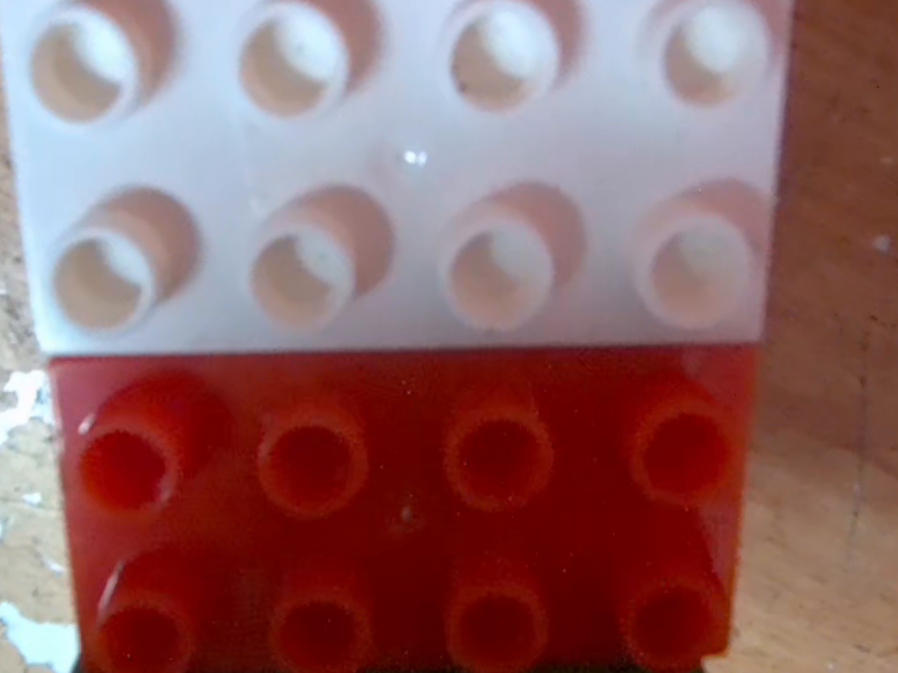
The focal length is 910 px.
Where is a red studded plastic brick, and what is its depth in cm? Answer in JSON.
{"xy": [326, 515], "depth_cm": 8.3}
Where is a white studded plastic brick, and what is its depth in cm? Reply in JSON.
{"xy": [361, 149], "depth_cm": 7.6}
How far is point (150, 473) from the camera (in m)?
0.080
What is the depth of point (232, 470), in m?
0.082
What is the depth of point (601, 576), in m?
0.085
